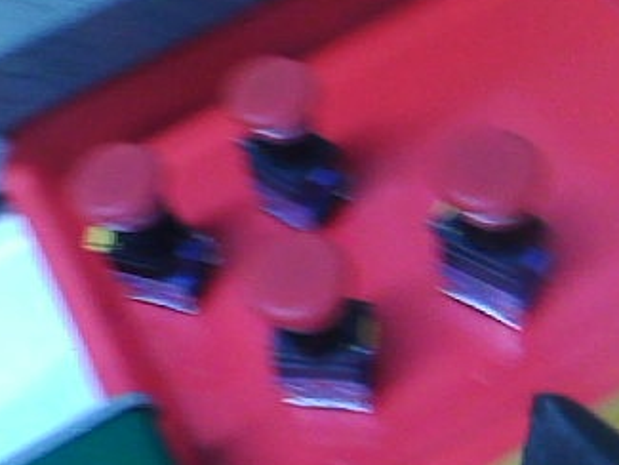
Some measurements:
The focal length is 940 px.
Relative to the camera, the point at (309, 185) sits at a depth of 0.399 m.
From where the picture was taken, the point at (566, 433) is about 0.103 m away.
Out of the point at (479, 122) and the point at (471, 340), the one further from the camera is the point at (479, 122).
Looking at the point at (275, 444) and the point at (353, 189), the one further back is the point at (353, 189).
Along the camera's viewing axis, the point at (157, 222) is 0.368 m out.
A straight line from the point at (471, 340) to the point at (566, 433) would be 0.281 m long.
